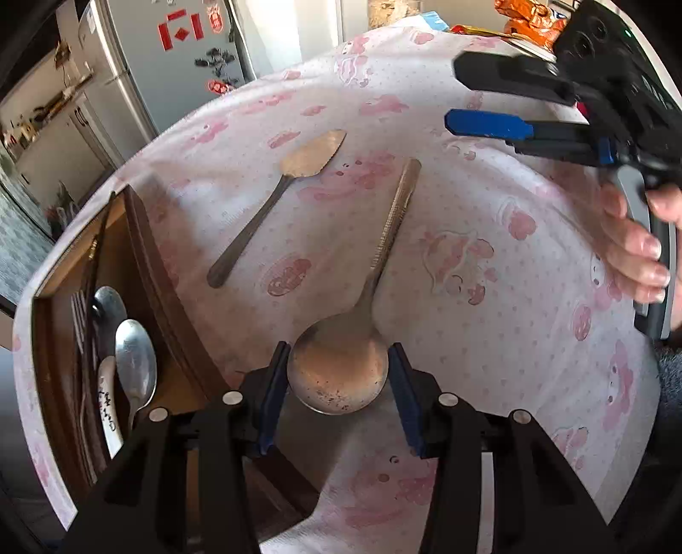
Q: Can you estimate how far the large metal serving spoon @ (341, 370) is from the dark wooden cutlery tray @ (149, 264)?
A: I get 13 centimeters.
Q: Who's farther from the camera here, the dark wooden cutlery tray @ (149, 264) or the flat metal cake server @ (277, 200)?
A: The more distant is the flat metal cake server.
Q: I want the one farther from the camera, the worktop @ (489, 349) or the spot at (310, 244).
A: The spot at (310, 244) is more distant.
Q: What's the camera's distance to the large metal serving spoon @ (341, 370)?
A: It's 11 centimeters away.
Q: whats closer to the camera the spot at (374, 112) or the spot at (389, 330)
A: That's the spot at (389, 330).
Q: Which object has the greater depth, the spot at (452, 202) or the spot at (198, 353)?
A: The spot at (452, 202) is further.
